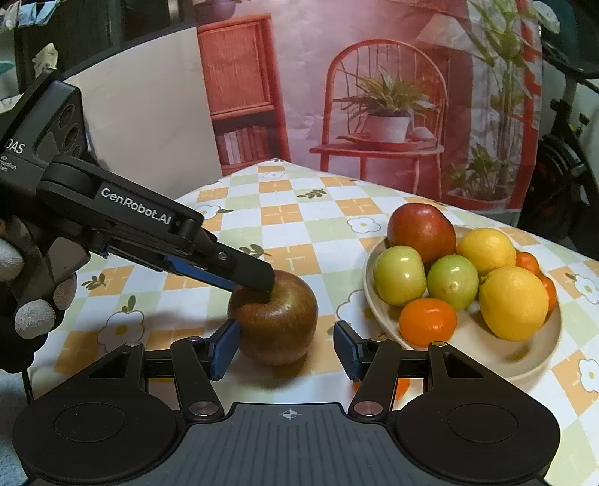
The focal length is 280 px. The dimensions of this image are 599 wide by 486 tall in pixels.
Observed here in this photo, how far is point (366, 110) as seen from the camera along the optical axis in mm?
728

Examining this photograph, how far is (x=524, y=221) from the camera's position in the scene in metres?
0.949

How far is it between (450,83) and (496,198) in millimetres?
519

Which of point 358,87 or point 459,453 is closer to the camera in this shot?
point 459,453

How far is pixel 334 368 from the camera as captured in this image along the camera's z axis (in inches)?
7.42

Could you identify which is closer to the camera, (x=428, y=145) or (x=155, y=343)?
(x=155, y=343)

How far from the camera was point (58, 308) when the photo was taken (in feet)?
0.405

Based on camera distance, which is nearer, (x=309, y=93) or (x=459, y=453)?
(x=459, y=453)

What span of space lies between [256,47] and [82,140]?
67.7 cm

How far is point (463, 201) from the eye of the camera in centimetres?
90.8

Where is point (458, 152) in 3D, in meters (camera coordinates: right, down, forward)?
(0.604, -0.386, 0.795)

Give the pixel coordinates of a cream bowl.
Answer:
(524, 365)

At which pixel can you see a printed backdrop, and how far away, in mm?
[392, 93], 690 mm

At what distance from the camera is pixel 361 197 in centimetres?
41.1

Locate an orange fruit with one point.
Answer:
(402, 387)

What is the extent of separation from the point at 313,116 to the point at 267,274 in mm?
738

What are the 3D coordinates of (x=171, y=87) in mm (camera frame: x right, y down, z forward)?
(-465, -704, 899)

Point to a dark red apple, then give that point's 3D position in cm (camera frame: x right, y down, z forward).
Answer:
(274,318), at (-0.6, 3.0, 14.4)

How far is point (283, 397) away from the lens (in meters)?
0.174

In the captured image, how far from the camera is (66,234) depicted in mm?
123

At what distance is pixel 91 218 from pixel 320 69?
77.8cm
